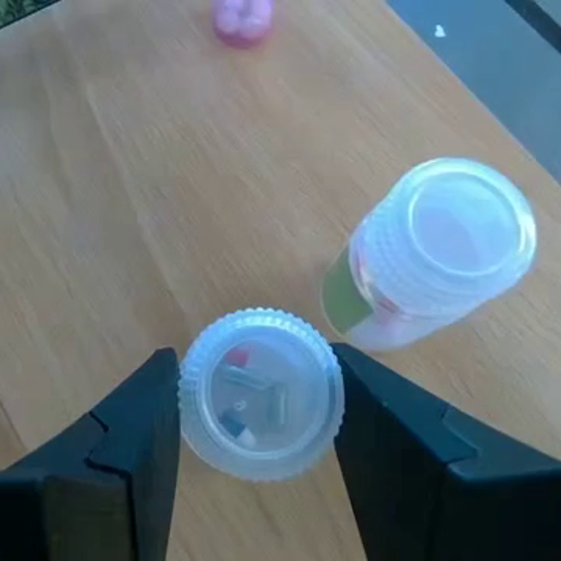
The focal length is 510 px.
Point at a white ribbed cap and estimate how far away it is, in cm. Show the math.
Location: (203, 396)
Opposite edges: (254, 309), (268, 480)
Apparent size = sqrt((268 - 254)^2 + (480 - 309)^2) = 172 px
Real size ≈ 3.2 cm
Depth = focal length * real size / apparent size = 510 * 3.2 / 172 = 9.5 cm
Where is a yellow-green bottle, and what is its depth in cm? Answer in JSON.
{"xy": [433, 257], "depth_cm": 10.4}
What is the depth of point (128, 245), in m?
0.159
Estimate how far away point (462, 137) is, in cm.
17.2
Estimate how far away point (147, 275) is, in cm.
15.6
